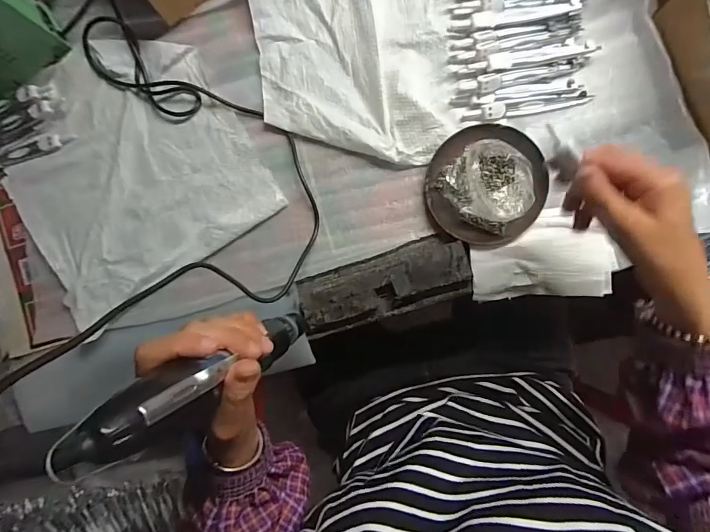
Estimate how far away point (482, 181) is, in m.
0.400
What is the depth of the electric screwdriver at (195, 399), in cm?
28.6
